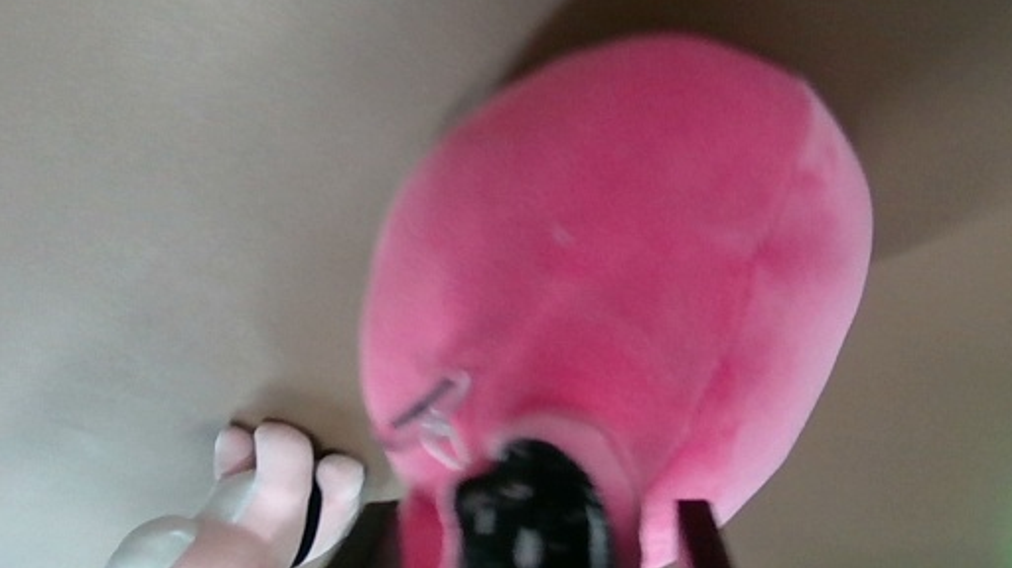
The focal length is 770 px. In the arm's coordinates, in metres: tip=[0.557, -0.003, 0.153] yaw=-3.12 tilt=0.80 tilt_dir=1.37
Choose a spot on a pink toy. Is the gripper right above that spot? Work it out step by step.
Pink toy: at (620, 263)
Going straight down, the gripper lands at: (649, 83)
Gap right in the image ≈ 0.008 m (as if seen from straight overhead; perspective puts the point's pixel left of the landing spot)
Gap up in the image ≈ 0.031 m (as if seen from straight overhead; perspective puts the point's pixel below the landing spot)
Image right, in the arm's axes = (cos(yaw), sin(yaw)) = (cos(-3.12), sin(-3.12)) = (-1.000, -0.022)
Image up, in the arm's axes = (-sin(yaw), cos(yaw)) = (0.022, -1.000)
Move = gap right × image right + gap up × image up = 0.008 × (-1.000, -0.022) + 0.031 × (0.022, -1.000) = (-0.007, -0.031) m
New position = tip + move = (0.557, -0.003) + (-0.007, -0.031) = (0.550, -0.034) m
Length of the move = √((-0.007)² + (-0.031)²) = 0.032 m
Lined up (within 0.02 m)? 0.032 ≥ 0.02, so no
